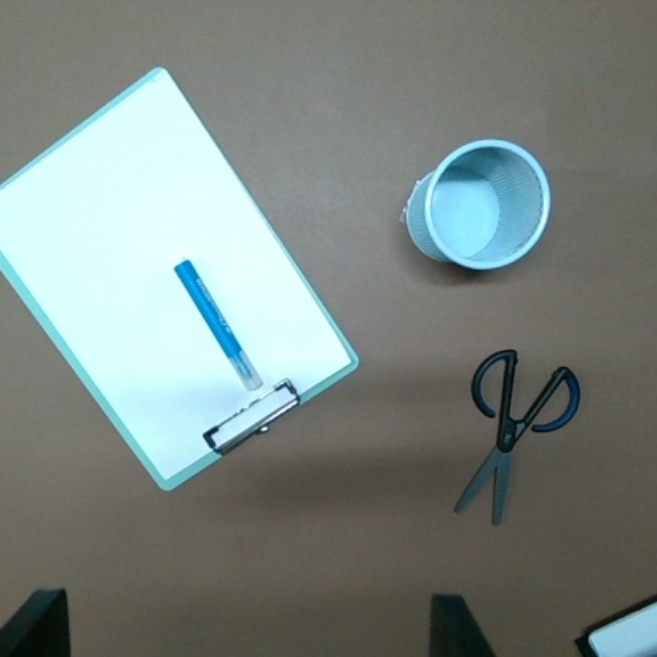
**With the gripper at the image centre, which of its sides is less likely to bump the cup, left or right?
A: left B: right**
A

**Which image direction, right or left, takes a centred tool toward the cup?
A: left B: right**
B

